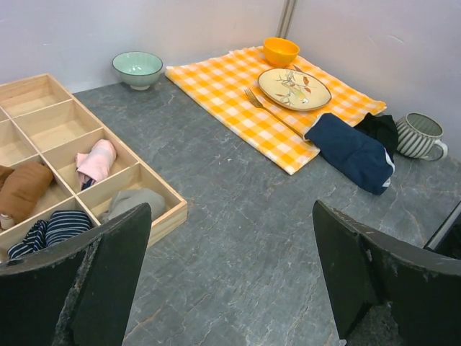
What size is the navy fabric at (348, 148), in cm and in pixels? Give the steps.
Actual size ≈ 18.6 cm
Edge pixels: (316, 123), (387, 178)
Size in the image = √((387 − 316)² + (178 − 123)²) = 90 px
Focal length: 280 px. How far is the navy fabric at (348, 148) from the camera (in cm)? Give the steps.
Distance from the camera = focal length × actual size ÷ size in the image = 280 × 18.6 ÷ 90 = 57.9 cm
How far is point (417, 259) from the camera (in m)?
0.073
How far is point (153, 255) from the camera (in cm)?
41.0
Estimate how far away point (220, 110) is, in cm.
66.4
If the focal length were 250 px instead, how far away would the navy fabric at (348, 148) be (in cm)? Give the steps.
Distance from the camera = focal length × actual size ÷ size in the image = 250 × 18.6 ÷ 90 = 51.7 cm
